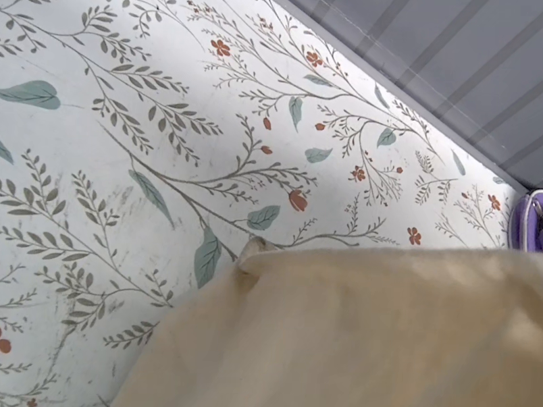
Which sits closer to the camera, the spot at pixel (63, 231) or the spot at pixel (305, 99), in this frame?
The spot at pixel (63, 231)
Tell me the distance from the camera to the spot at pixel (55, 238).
~25.6 cm
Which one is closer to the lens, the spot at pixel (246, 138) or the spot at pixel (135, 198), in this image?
The spot at pixel (135, 198)
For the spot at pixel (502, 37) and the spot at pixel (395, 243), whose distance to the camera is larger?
The spot at pixel (502, 37)
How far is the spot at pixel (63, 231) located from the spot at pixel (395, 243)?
~24.7 cm
